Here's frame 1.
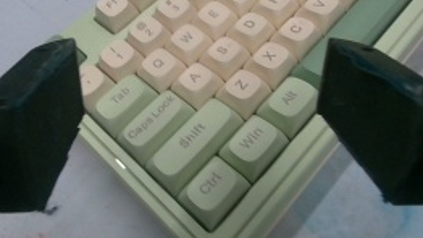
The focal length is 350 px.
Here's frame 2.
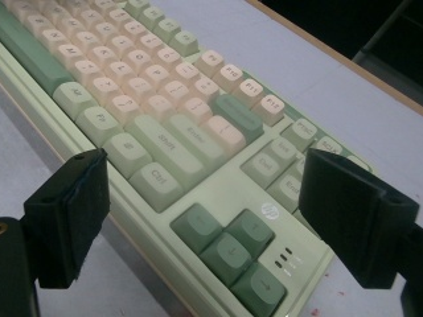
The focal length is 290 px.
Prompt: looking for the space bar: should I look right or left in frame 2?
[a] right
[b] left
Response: [b] left

